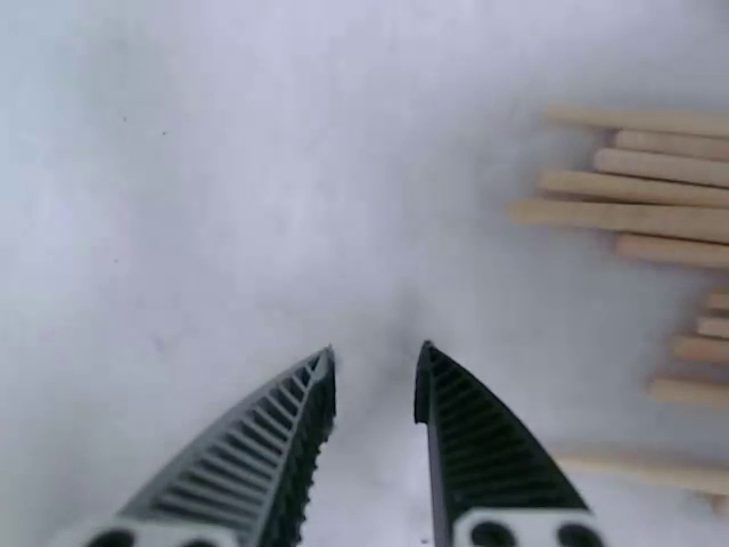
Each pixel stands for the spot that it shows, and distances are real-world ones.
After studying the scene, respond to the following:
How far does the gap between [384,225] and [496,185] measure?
0.03 m

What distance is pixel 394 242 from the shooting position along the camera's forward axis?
0.491 feet

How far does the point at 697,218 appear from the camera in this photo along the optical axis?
127 millimetres

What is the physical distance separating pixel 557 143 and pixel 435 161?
0.03 meters

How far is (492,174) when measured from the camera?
14.3 centimetres

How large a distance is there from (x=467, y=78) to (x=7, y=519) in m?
0.21

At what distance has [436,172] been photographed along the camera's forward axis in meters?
0.15

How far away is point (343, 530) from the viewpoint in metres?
0.15

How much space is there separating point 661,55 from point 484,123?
4.7 centimetres

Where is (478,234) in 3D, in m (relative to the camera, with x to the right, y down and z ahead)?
(0.032, -0.012, 0.144)

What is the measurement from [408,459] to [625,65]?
0.12 metres

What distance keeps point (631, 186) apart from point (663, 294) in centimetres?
2.9

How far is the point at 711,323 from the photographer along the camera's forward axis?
0.426 feet

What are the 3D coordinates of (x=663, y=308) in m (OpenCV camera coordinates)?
(0.077, 0.008, 0.134)

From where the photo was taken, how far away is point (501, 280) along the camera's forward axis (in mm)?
143

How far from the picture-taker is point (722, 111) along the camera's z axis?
0.13m

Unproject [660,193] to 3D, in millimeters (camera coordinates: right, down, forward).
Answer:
(74, -21, 130)

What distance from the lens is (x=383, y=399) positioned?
0.495 feet
